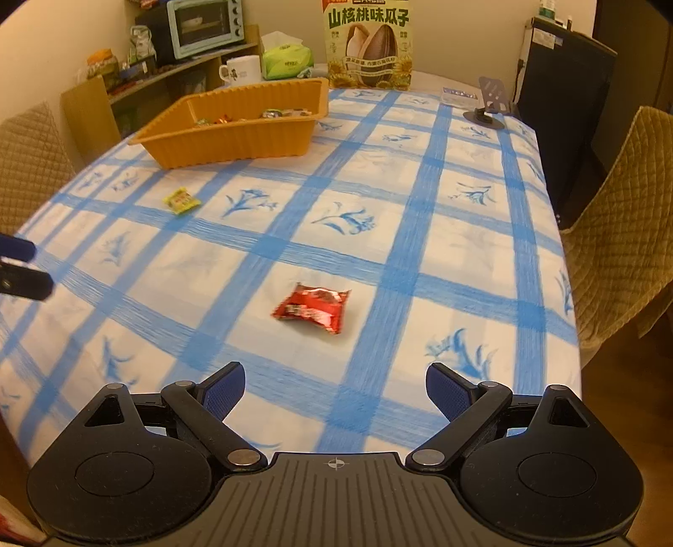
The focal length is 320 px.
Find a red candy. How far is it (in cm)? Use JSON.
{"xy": [316, 304], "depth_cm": 21.9}
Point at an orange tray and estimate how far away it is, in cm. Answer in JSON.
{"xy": [173, 139], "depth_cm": 33.6}
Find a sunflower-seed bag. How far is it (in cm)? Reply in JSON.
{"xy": [368, 35], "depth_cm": 50.3}
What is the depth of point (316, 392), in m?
0.19
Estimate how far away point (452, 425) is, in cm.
6.8
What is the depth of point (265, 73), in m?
0.68
